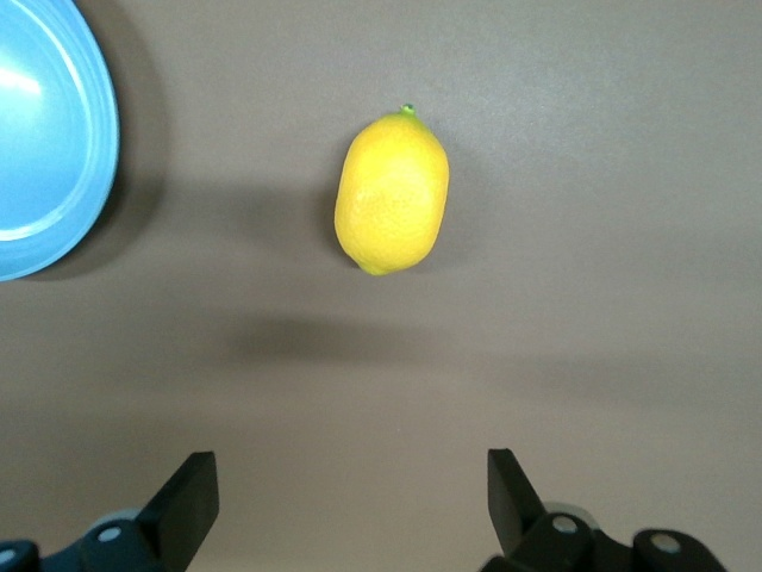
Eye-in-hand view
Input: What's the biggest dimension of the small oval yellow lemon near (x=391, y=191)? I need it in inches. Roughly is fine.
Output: About 4 inches.
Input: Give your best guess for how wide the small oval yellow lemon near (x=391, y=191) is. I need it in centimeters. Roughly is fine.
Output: I'd say 6 centimeters.
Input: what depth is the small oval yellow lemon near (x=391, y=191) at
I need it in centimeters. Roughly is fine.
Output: Looks like 23 centimeters.
